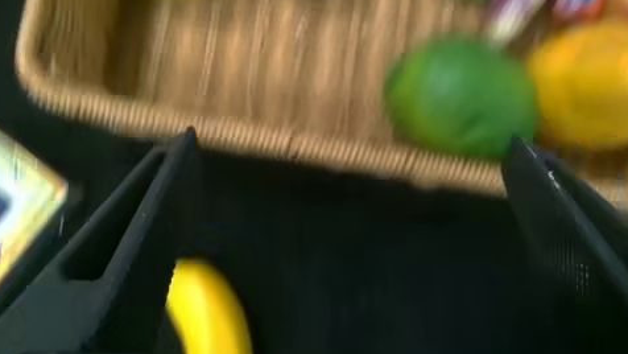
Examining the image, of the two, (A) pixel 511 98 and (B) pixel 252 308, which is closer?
(A) pixel 511 98

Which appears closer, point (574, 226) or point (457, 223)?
point (574, 226)

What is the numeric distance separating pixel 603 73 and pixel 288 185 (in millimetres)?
172

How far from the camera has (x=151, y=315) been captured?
0.306ft

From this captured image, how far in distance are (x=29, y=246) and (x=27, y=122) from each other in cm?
7.7

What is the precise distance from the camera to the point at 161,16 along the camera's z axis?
0.264 m

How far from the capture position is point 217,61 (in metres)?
0.264

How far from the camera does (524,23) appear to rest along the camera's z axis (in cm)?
23.9

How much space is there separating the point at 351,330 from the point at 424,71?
15.7 centimetres

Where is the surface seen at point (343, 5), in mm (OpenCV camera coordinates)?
(19, -107, 265)

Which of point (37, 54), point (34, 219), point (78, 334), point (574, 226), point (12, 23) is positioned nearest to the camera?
point (78, 334)

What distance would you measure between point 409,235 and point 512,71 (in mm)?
111

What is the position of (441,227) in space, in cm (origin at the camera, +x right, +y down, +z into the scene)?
(7.8, 3.1, 26.3)

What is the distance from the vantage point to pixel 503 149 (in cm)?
20.9

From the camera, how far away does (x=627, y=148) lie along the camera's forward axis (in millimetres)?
258

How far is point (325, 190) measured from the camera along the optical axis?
10.40 inches

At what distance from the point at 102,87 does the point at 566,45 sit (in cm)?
25.4

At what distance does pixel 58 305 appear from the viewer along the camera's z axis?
7.5 cm

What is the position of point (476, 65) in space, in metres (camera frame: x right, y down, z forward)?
(0.078, -0.053, 0.201)

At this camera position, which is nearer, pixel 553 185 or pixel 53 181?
pixel 553 185

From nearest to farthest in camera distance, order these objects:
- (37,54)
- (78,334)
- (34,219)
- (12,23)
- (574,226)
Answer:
1. (78,334)
2. (574,226)
3. (37,54)
4. (34,219)
5. (12,23)

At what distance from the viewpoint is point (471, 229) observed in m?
0.263

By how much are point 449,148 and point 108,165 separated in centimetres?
20.0
